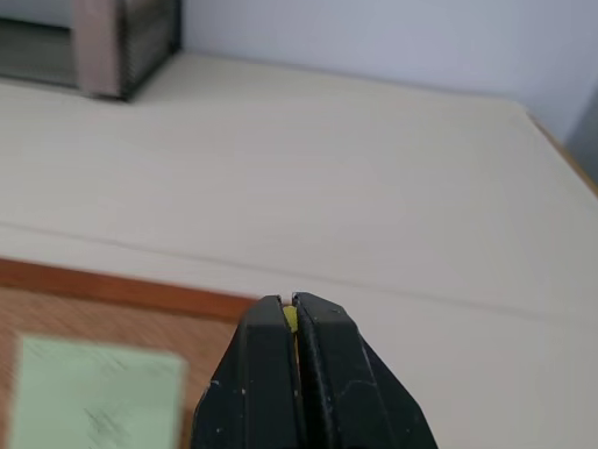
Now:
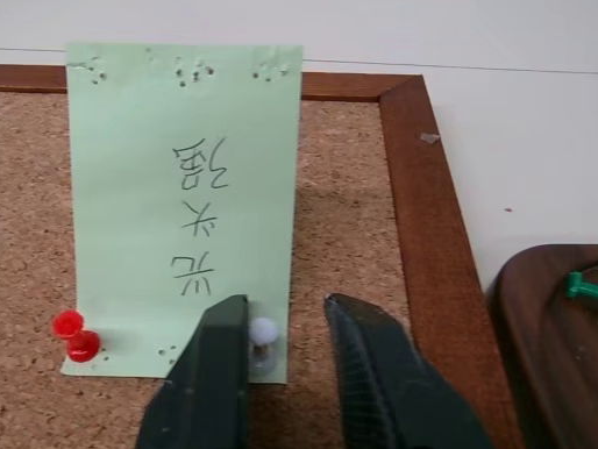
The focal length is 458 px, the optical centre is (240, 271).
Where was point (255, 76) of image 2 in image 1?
[147, 378]
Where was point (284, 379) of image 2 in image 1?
out of view
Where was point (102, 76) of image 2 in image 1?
[39, 368]
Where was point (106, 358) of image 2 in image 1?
out of view
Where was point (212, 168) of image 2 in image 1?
[113, 433]
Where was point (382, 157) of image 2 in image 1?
hidden
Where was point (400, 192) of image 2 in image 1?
hidden
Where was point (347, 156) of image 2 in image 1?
hidden
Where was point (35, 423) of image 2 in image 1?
out of view
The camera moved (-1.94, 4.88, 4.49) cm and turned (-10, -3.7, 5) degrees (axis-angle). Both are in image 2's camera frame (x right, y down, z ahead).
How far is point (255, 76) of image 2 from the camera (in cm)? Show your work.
In image 1: (147, 378)
Lens distortion: small
Corrected for the turn = (147, 378) rotated by (10, 3.7, -5) degrees = (185, 302)
Shift in y = 302 − 76 = 226 px
Pixels from centre = 302 − 271 = 31 px
Depth = (focal length × move down − pixels from centre × move ahead) / shift = (458 × 4.88 − 31 × 4.49) / 226 = (2235.04 − 139.19) / 226 = 2095.85 / 226 = 9.3 cm
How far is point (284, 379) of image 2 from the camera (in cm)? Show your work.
In image 1: out of view, so can't triangulate
Depth ≈ 9.9 cm
